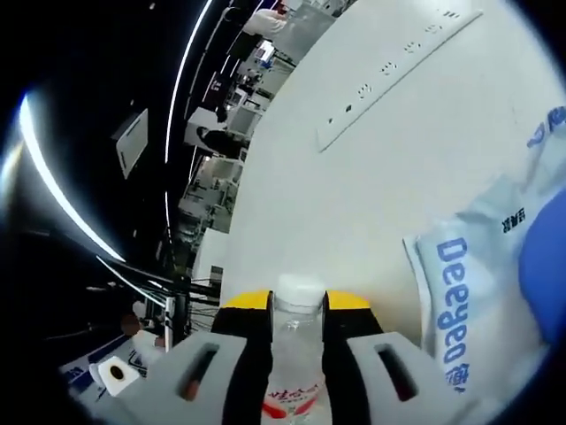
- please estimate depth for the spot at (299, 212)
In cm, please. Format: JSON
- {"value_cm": 22.7}
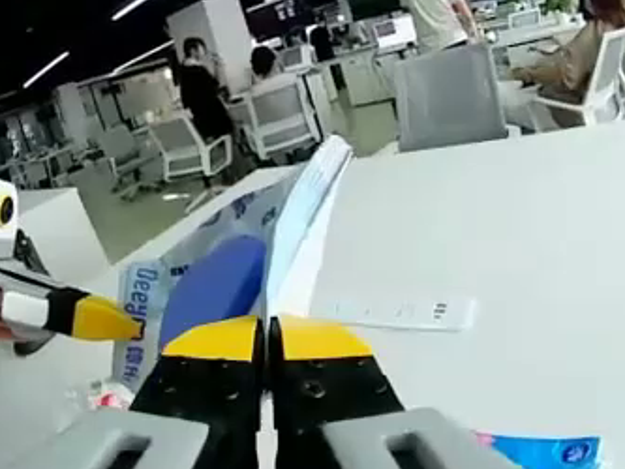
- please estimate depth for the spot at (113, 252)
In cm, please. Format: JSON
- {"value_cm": 310.7}
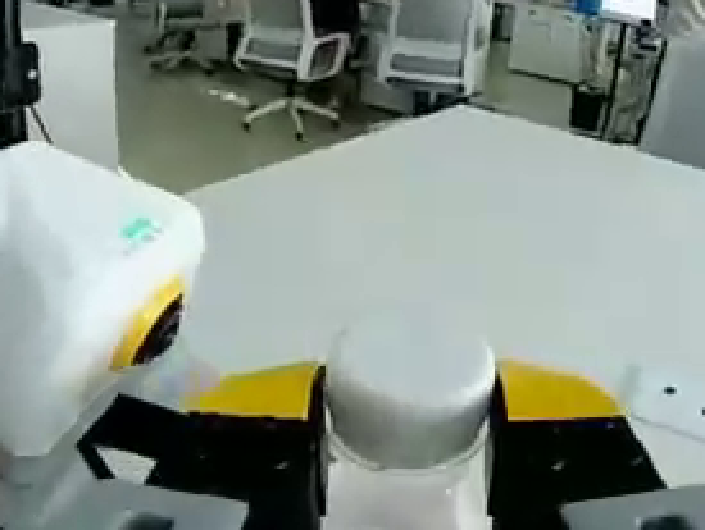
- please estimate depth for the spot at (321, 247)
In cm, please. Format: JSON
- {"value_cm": 48.6}
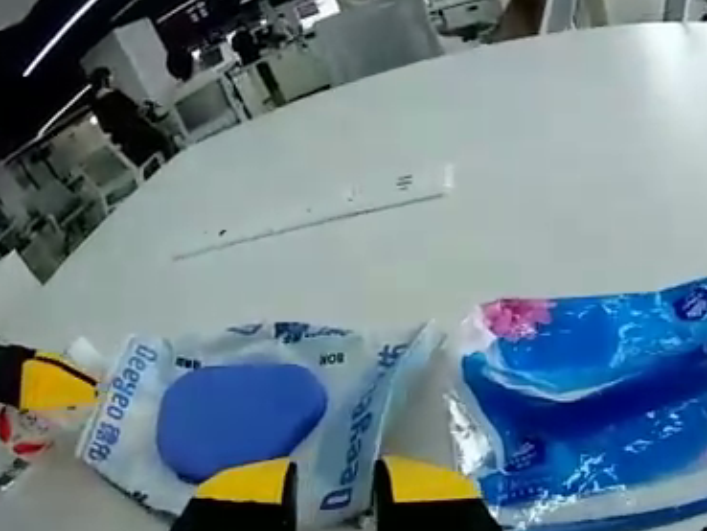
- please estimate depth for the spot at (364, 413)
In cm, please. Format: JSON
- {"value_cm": 15.2}
